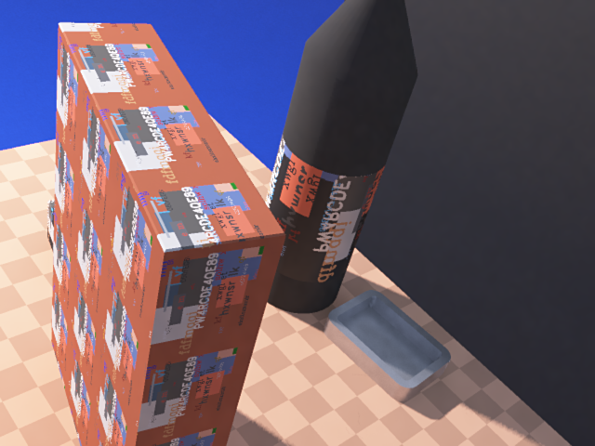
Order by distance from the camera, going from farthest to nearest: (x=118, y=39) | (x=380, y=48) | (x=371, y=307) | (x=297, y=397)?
(x=371, y=307) → (x=297, y=397) → (x=380, y=48) → (x=118, y=39)

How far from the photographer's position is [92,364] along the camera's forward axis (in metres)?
0.429

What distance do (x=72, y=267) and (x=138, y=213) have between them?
0.164 meters

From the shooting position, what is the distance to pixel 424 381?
0.600 m

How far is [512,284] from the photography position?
867mm

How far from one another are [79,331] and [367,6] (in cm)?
29.0

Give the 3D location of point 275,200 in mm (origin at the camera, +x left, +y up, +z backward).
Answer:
(18, 19, -598)

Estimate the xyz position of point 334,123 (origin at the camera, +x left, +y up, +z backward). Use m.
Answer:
(-0.027, 0.073, -0.528)

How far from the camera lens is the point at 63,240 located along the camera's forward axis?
1.525ft

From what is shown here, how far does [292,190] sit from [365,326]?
0.156 metres

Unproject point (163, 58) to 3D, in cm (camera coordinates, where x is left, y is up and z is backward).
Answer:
(7.4, 9.1, -39.5)

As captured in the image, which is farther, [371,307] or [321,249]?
[371,307]

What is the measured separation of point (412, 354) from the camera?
2.094 feet

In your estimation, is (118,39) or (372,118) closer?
(118,39)

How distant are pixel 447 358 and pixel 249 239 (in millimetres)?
378

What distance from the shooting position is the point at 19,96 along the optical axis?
2276mm

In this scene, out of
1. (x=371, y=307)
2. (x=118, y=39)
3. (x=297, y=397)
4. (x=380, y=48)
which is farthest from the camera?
(x=371, y=307)

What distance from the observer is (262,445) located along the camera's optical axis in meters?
0.535

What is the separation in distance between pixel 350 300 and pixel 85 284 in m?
0.292

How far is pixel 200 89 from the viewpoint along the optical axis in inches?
100.92

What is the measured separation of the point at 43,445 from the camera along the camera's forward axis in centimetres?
49.6

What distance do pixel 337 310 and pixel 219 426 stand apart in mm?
270
